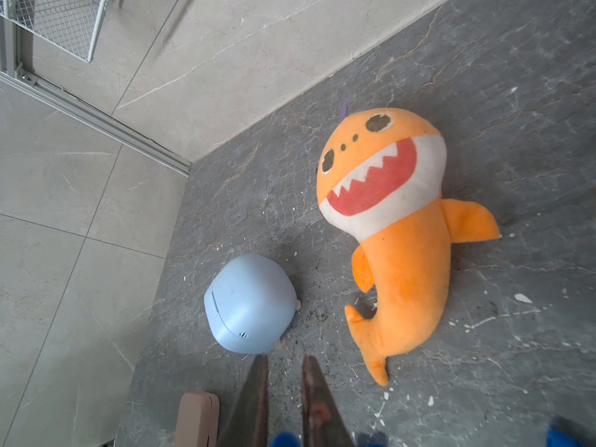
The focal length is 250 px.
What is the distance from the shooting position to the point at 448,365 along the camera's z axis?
206mm

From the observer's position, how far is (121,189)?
2.219ft

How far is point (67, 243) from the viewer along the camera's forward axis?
1.889ft

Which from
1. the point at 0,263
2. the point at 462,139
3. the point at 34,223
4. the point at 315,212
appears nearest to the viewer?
the point at 462,139

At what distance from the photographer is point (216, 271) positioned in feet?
1.57

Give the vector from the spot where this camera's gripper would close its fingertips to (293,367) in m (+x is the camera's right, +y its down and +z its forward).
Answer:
(-0.003, 0.110, 0.205)

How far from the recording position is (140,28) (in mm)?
433

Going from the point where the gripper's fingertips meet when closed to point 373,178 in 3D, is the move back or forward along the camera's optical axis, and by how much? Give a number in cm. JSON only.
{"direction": "forward", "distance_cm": 10.9}

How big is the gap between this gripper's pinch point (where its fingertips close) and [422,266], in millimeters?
136

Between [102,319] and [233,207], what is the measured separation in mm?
443

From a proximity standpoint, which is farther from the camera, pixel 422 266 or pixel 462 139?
pixel 462 139

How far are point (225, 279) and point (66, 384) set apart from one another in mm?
577

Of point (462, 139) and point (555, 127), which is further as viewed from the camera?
point (462, 139)

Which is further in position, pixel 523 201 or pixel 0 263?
pixel 0 263

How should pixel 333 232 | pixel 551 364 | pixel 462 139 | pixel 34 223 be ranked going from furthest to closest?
pixel 34 223 → pixel 333 232 → pixel 462 139 → pixel 551 364

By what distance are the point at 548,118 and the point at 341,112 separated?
235 millimetres

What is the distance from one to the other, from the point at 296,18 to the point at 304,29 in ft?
0.06

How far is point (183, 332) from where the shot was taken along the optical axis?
1.617 feet

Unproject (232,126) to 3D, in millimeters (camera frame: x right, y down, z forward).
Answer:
(-165, -225, 618)

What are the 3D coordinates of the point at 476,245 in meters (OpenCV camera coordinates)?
(0.152, 0.017, 0.220)

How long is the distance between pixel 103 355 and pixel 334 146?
28.49 inches

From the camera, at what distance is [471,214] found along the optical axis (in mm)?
200

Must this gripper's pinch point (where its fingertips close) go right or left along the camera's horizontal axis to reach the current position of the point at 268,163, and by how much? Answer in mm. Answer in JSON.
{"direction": "left", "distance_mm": 55}

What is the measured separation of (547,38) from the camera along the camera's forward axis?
23.3 cm

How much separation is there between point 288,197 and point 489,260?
0.27 meters

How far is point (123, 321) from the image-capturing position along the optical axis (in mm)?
635

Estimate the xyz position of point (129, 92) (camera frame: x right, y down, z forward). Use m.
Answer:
(-0.398, -0.287, 0.574)
